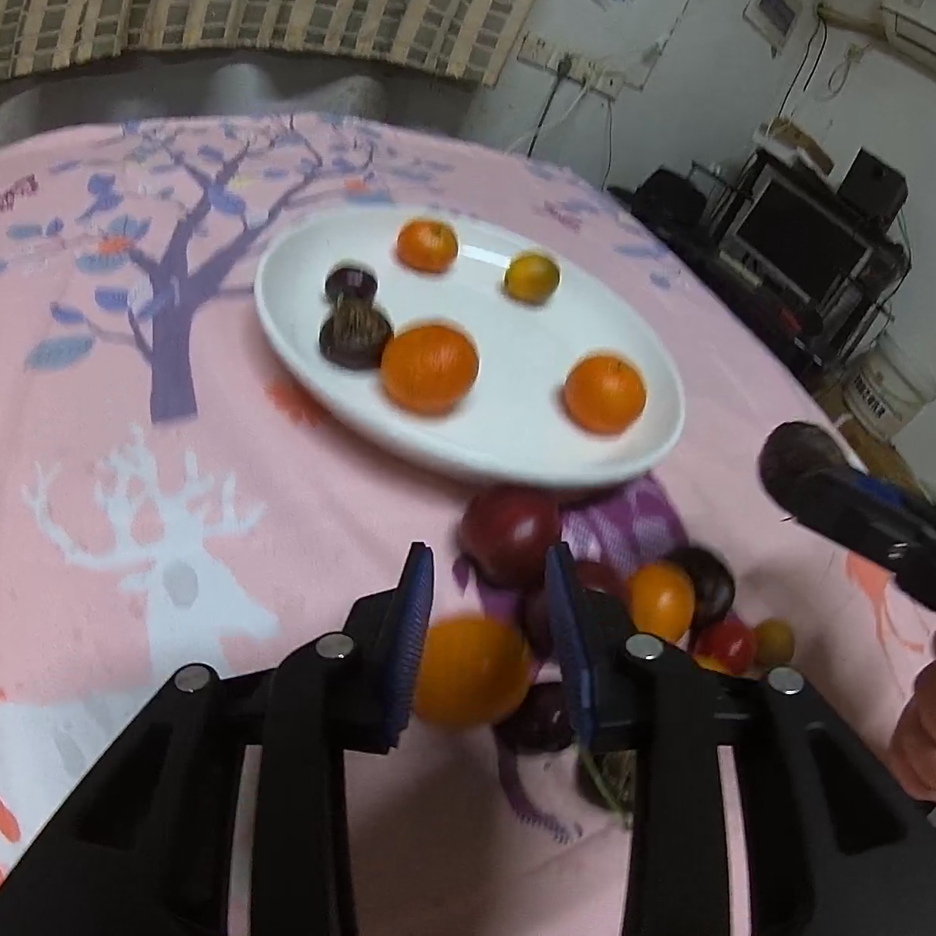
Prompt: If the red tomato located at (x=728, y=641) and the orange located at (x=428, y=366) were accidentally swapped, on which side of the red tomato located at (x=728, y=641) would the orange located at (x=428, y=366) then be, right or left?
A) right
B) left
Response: A

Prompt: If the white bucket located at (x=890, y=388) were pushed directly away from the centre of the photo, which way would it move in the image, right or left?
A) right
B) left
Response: A

